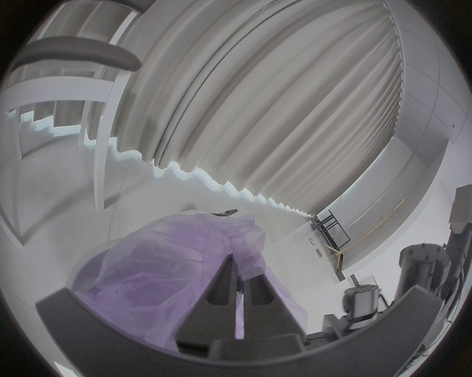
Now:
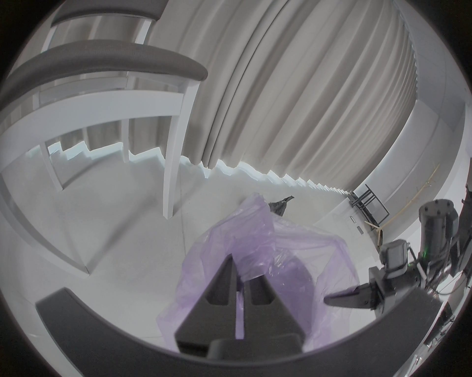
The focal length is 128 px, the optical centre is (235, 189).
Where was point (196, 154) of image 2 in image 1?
[148, 151]
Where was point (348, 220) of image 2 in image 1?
[307, 242]
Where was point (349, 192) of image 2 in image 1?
[312, 215]
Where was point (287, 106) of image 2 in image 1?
[251, 118]
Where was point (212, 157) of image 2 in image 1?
[163, 157]
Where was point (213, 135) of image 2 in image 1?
[167, 133]
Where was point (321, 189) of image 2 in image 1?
[282, 209]
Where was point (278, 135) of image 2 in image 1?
[238, 147]
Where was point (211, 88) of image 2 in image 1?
[173, 86]
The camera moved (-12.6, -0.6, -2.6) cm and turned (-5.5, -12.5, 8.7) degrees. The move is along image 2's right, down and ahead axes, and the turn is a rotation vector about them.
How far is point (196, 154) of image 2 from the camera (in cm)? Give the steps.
Same point in image 1: (148, 151)
Lens distortion: too large to triangulate
Depth by eye ~ 62.9 cm
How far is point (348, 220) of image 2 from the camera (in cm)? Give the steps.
Same point in image 1: (307, 242)
Lens distortion: too large to triangulate
Depth by eye ~ 111.6 cm
